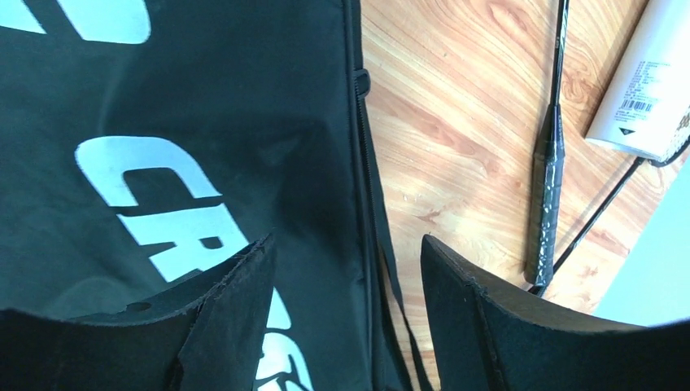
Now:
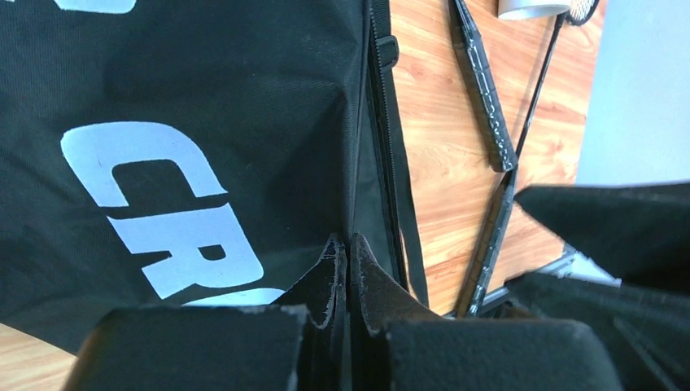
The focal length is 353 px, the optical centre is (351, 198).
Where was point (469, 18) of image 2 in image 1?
[560, 136]
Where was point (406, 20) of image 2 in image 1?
[501, 119]
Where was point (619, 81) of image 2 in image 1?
[676, 229]
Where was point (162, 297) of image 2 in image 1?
hidden
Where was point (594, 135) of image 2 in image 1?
[631, 271]
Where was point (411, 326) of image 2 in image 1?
on the gripper
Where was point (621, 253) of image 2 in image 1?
moved
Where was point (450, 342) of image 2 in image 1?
on the gripper
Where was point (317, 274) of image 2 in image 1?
on the gripper
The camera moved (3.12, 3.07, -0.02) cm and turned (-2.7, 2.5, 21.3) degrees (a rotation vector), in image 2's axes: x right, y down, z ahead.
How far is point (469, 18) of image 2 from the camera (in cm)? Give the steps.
In image 1: (560, 136)
Lens distortion: small
With the camera's turn undone = (560, 136) rotated by (2.7, -2.5, -21.3) degrees = (504, 52)
Parallax in x = 504 - 469 = 35 px
Pixels from centre = 504 - 351 = 153 px
Depth = (focal length × move right - pixels from centre × move ahead) / parallax = (353 × 3.12 - 153 × (-0.02)) / 35 = (1101.36 - (-3.06)) / 35 = 1104.42 / 35 = 31.6 cm
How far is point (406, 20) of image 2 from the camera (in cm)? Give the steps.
In image 1: (501, 119)
Lens distortion: small
With the camera's turn undone = (501, 119) rotated by (2.7, -2.5, -21.3) degrees = (444, 57)
Parallax in x = 444 - 406 = 38 px
Pixels from centre = 444 - 351 = 93 px
Depth = (focal length × move right - pixels from centre × move ahead) / parallax = (353 × 3.12 - 93 × (-0.02)) / 38 = (1101.36 - (-1.86)) / 38 = 1103.22 / 38 = 29.0 cm
